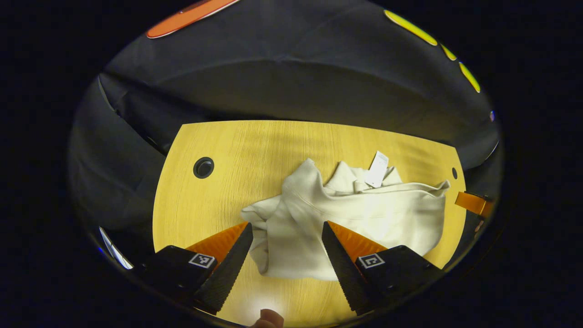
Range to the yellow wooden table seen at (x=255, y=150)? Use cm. 33 centimeters.
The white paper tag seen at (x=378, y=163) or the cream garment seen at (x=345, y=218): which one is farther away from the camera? The white paper tag.
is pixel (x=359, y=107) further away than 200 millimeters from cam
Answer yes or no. Yes.
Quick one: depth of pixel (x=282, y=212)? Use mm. 244 millimeters.
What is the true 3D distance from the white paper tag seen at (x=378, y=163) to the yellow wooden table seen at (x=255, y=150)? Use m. 0.29 meters.
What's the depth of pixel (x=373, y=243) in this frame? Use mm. 89 millimeters.
